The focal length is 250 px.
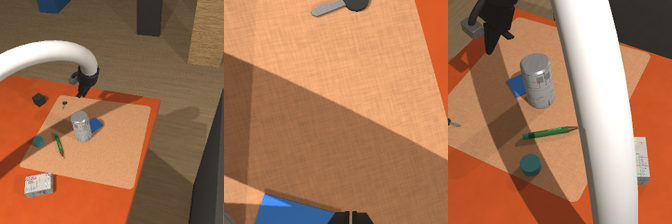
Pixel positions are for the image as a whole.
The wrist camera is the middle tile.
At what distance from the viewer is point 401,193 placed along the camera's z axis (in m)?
0.197

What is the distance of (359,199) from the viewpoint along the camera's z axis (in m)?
0.194

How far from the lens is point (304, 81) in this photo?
0.207m

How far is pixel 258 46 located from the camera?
209 millimetres

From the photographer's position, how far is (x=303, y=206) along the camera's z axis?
187 mm

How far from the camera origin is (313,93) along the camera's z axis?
0.206 m
